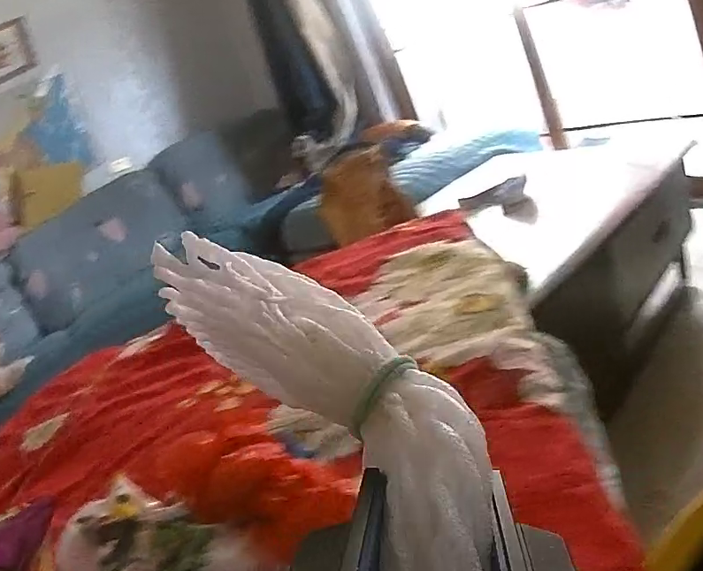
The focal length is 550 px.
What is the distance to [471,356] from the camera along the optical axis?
1.243 ft

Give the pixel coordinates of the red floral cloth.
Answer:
(225, 429)

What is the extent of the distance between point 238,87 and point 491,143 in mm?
1985

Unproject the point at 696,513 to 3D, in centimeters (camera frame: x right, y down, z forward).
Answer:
(19.6, 12.8, 24.5)

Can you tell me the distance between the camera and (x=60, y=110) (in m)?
2.690

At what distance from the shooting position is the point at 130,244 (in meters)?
2.613

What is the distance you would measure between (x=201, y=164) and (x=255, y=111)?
55.9cm

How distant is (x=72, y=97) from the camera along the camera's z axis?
2730 millimetres

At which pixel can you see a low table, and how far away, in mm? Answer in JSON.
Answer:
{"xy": [596, 234], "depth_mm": 923}

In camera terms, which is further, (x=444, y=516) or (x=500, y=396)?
(x=500, y=396)

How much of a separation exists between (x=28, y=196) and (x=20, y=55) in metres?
0.866

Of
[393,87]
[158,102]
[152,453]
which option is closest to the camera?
[152,453]

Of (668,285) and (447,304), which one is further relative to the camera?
(668,285)

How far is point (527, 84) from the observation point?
7.581 ft

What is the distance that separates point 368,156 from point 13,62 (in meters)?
2.653

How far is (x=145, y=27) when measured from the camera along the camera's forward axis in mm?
2986

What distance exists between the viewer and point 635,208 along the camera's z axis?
1.012 m

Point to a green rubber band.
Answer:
[378,388]

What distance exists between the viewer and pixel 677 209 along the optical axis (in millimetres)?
1233

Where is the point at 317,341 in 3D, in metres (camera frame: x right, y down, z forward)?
(-0.008, 0.013, 0.130)
